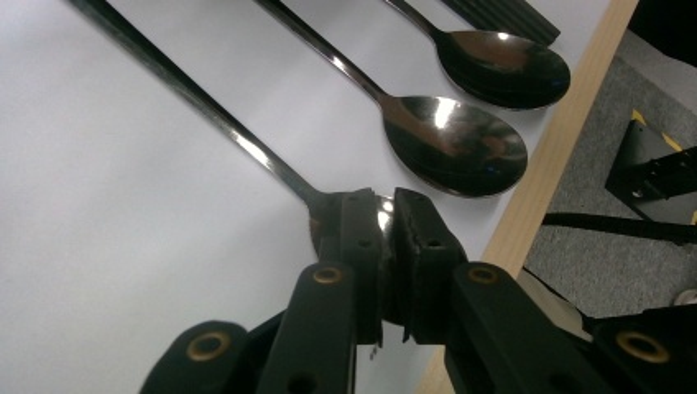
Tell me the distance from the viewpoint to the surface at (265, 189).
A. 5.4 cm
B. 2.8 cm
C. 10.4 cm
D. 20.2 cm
C.
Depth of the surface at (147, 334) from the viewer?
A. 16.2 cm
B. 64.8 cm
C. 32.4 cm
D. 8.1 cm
D.
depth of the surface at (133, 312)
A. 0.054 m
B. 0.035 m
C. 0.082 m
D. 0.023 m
C.
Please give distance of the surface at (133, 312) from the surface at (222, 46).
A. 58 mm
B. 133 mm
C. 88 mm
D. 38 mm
C.
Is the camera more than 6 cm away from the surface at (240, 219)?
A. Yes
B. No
A.
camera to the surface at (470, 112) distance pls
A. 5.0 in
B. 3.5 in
A.
